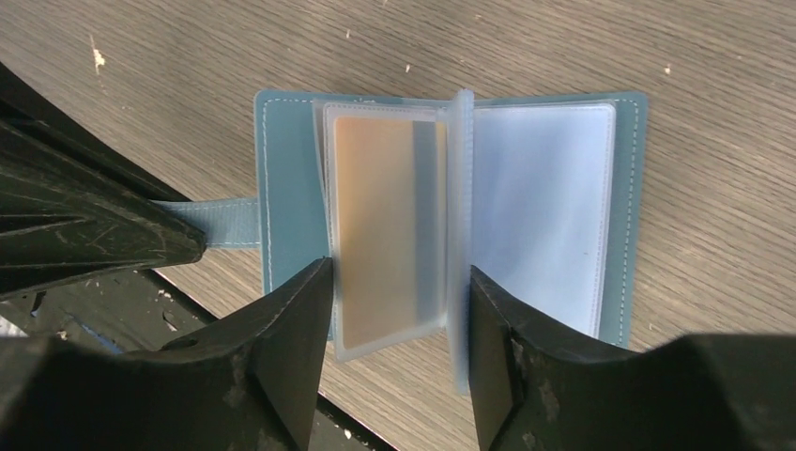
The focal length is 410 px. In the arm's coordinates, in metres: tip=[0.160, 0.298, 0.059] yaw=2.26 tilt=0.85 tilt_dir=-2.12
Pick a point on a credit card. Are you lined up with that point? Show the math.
Credit card: at (375, 235)
Where the gripper would land if it went straight down: (399, 269)
Gap right in the picture ≈ -0.007 m
Gap up in the picture ≈ 0.014 m
Picture right, in the arm's axes = (cos(yaw), sin(yaw)) = (cos(2.26), sin(2.26)) = (-0.636, 0.772)
Picture up, in the arm's axes = (-sin(yaw), cos(yaw)) = (-0.772, -0.636)
Move = gap right × picture right + gap up × picture up = -0.007 × (-0.636, 0.772) + 0.014 × (-0.772, -0.636) = (-0.006, -0.014) m
Goal = tip + move = (0.160, 0.298) + (-0.006, -0.014) = (0.154, 0.284) m
Distance to move = √((-0.006)² + (-0.014)²) = 0.015 m
Lined up (within 0.02 m)? 0.015 < 0.02, so yes
